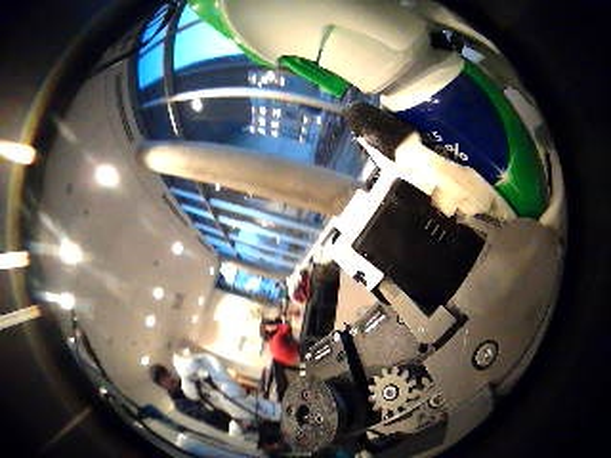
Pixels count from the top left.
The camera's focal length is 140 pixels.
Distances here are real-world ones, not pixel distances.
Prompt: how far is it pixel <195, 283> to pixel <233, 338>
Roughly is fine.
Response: Roughly 266 centimetres in a straight line.

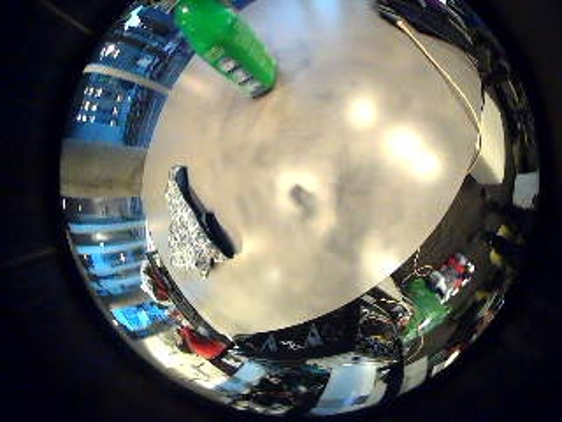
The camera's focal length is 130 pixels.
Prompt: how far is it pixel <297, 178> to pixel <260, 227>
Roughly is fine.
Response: Roughly 10 centimetres in a straight line.

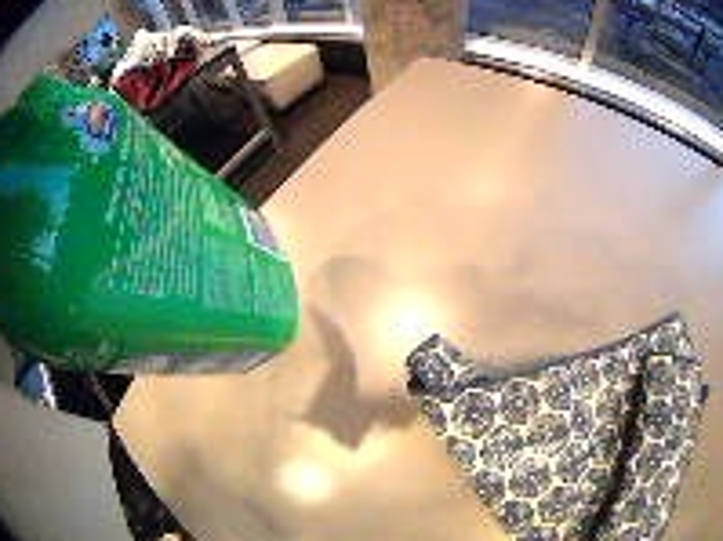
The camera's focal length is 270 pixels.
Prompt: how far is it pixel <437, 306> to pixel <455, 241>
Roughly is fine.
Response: Roughly 8 centimetres in a straight line.

